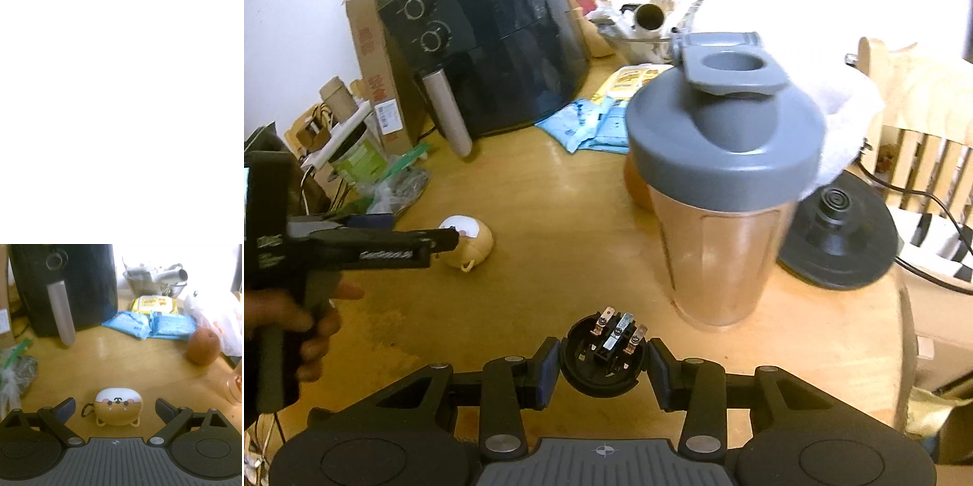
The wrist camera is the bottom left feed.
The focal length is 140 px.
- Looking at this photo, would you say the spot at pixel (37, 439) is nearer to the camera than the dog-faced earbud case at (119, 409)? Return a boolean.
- True
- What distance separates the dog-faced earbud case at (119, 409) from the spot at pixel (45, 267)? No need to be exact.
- Around 28 cm.
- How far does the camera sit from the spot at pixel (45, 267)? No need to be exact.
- 18 cm.
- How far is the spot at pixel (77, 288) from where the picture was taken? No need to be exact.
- It's 25 cm away.
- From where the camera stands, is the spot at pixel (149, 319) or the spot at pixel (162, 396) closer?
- The spot at pixel (162, 396) is closest.
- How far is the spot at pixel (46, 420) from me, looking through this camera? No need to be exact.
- Roughly 7 cm.
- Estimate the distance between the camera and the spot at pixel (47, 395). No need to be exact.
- It's roughly 23 cm from the lens.
